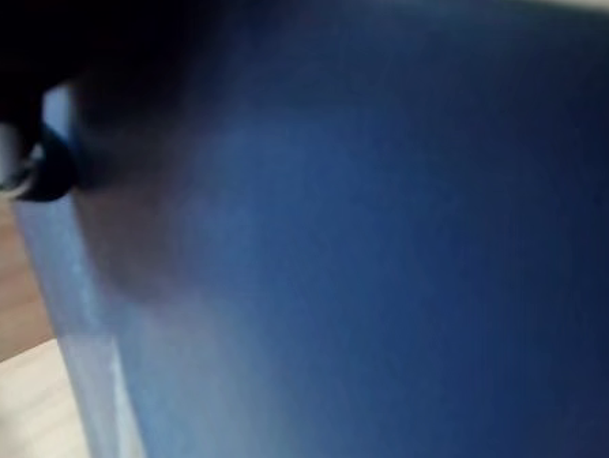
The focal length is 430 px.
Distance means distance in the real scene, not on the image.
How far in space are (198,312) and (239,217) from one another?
0.021m

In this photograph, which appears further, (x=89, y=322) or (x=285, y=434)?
(x=89, y=322)

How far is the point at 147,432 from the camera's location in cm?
9.5

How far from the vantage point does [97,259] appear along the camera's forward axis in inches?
3.45

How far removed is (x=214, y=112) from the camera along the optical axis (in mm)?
60

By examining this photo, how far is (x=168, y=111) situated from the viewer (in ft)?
0.212

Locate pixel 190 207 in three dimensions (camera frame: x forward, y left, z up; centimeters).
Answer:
(6.8, 1.9, 0.3)

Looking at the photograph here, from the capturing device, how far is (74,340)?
0.355 feet

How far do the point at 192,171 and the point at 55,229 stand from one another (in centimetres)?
5.7

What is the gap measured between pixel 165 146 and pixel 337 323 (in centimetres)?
3.8

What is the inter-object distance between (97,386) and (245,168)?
0.077 metres

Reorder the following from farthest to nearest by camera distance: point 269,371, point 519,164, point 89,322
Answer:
1. point 89,322
2. point 269,371
3. point 519,164

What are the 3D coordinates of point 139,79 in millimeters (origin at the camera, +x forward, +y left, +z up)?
(66, 26, 24)

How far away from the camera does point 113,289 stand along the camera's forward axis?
8.7 centimetres

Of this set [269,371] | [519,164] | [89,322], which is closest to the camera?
[519,164]

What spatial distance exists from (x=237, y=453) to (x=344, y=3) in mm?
75

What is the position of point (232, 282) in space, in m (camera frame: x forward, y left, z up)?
(0.067, 0.011, -0.009)

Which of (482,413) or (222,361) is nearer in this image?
(482,413)

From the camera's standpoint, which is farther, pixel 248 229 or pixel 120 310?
pixel 120 310

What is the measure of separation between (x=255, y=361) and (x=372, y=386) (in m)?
0.020

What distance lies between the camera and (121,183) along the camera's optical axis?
0.075 m

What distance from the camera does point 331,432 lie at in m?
0.068

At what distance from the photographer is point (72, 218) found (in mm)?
92
